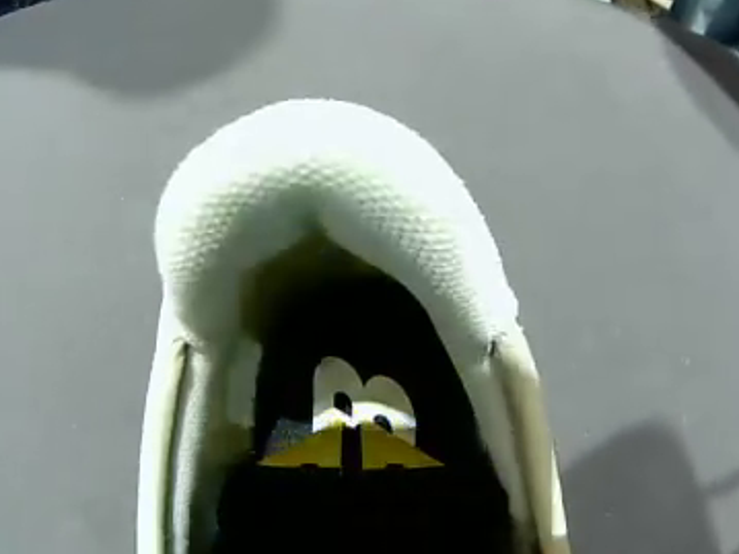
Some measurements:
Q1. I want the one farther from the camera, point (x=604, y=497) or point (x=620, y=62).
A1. Farther: point (x=620, y=62)

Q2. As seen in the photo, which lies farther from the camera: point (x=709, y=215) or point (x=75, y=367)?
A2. My answer is point (x=709, y=215).

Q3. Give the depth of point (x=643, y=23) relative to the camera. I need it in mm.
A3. Approximately 250 mm.

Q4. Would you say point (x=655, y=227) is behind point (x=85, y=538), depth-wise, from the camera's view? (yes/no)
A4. yes

